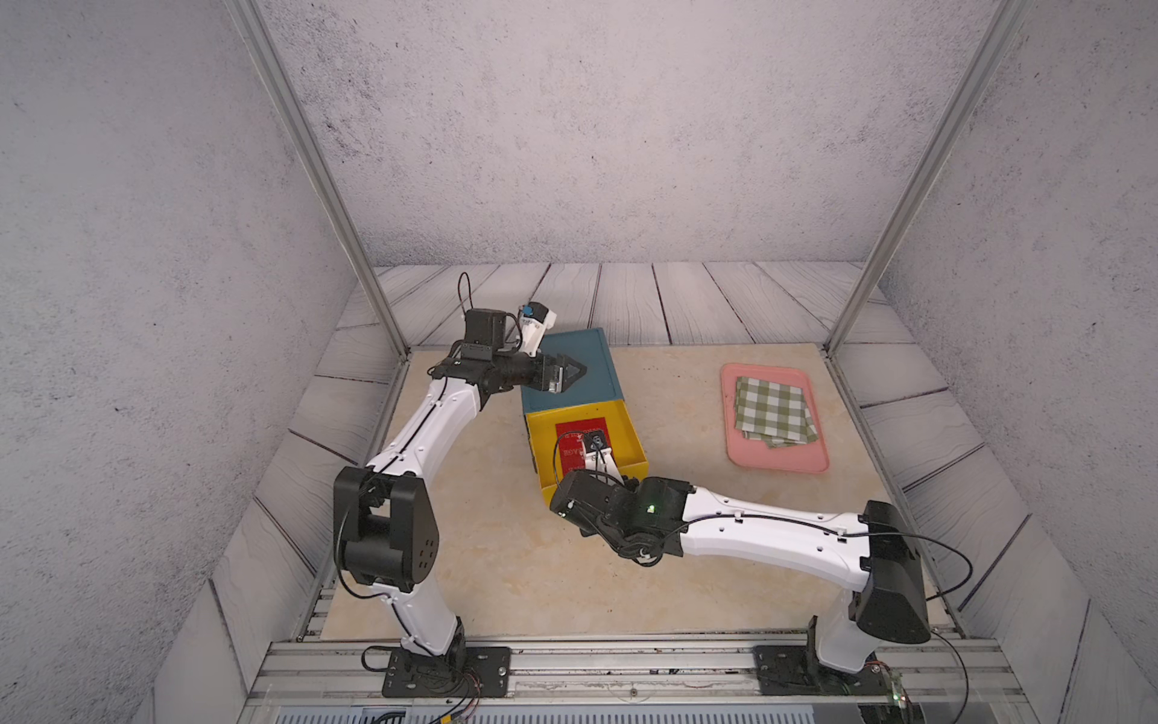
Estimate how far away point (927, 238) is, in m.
0.922
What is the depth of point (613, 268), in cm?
109.2
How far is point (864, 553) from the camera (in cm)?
42.9
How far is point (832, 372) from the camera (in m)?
1.189
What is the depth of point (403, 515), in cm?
46.6
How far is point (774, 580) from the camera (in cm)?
84.5
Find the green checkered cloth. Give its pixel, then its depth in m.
(773, 414), 1.075 m
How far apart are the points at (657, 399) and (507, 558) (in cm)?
50.8
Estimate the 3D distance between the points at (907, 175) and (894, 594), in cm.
88.0
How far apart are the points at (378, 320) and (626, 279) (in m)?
0.637
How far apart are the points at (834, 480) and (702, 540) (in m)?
0.646
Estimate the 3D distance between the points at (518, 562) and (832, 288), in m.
0.975
